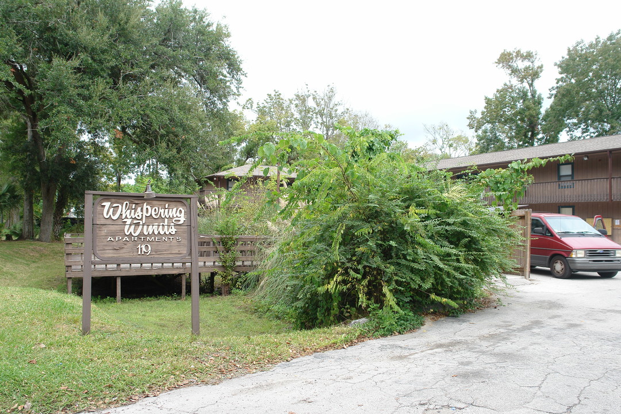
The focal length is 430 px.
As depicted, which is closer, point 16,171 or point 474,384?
point 474,384

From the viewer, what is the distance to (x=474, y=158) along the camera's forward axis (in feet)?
100

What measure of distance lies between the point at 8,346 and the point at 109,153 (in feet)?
73.5

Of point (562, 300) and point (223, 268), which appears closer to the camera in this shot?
point (562, 300)

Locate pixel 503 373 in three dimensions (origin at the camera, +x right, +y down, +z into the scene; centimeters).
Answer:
(174, 150, 389)

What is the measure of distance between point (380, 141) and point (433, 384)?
5.44 meters

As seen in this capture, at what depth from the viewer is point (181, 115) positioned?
16.3 metres

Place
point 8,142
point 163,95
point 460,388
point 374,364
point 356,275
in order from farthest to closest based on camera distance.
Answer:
point 8,142
point 163,95
point 356,275
point 374,364
point 460,388

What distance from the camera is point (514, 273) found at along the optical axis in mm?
11750

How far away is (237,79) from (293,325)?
16.4 meters

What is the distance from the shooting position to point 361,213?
6535 mm

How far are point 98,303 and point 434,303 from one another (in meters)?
7.71

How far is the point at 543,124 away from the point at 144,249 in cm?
4230

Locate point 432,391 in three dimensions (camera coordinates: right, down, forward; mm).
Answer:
(990, 1501, 3512)

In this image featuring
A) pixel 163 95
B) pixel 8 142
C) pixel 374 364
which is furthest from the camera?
pixel 8 142

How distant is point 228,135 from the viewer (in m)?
22.2

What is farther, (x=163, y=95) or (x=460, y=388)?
(x=163, y=95)

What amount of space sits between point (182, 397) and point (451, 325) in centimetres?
378

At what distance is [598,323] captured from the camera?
586 cm

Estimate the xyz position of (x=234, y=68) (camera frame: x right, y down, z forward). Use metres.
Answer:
(-3.62, -6.61, 20.62)

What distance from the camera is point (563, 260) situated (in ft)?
37.9

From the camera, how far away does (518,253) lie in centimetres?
1184

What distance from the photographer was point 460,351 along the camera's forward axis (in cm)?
463
